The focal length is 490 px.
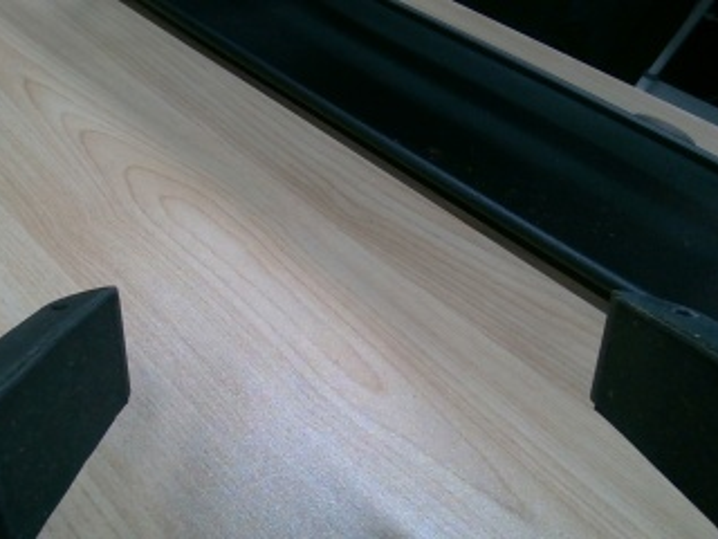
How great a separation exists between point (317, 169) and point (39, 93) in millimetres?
152

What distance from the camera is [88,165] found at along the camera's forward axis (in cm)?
21.5

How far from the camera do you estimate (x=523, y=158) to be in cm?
31.3

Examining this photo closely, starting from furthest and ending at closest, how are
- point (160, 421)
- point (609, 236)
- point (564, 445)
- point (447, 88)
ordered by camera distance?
point (447, 88), point (609, 236), point (564, 445), point (160, 421)

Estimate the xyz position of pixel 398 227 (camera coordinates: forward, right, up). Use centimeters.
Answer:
(25.1, 1.9, 2.1)

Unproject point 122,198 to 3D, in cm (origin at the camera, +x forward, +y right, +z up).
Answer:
(20.7, -10.5, 3.1)

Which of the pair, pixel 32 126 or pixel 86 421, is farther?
pixel 32 126

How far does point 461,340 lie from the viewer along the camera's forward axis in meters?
0.210

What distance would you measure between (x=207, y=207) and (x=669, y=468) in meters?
0.192

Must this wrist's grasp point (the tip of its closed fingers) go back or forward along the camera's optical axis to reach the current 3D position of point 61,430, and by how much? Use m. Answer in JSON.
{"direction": "back", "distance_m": 0.043}

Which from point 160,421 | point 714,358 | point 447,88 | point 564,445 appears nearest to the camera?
point 714,358

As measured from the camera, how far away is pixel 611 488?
0.181m

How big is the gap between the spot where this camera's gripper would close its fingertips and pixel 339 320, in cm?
8.6

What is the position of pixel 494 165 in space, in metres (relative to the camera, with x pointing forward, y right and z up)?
(0.296, 0.079, 0.062)

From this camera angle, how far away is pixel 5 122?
218 millimetres

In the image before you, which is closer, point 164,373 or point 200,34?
point 164,373

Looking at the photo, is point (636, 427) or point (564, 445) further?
point (564, 445)

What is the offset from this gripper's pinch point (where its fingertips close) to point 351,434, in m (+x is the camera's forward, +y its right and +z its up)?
(0.050, -0.002, -0.049)

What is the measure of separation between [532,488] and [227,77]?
0.284m

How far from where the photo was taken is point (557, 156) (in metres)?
0.329

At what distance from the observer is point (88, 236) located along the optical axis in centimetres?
18.6

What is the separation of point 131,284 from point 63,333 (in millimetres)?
114

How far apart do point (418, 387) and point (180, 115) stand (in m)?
0.196

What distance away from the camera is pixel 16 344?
0.066 metres

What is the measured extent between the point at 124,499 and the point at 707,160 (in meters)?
0.438

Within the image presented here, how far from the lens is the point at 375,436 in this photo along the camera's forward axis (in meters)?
0.165

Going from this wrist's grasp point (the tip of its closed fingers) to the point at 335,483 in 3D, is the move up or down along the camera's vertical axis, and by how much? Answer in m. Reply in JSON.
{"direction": "down", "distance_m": 0.059}
